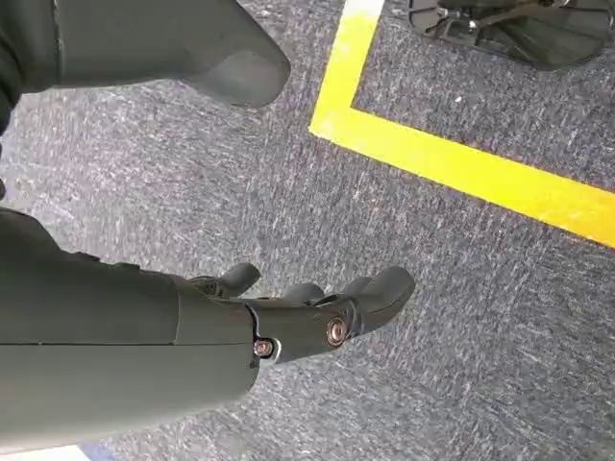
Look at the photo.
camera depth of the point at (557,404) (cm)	55
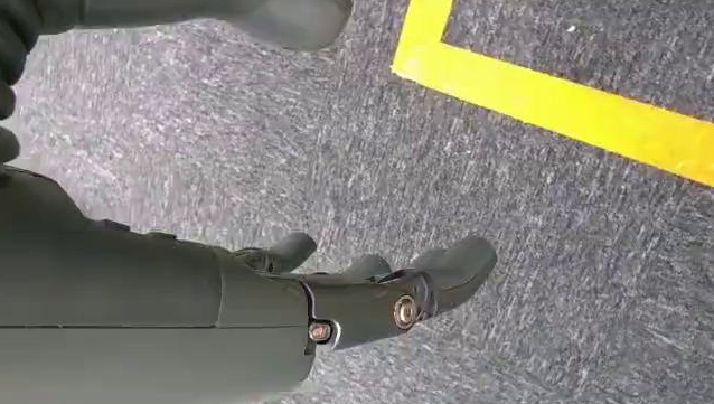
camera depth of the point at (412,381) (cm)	73
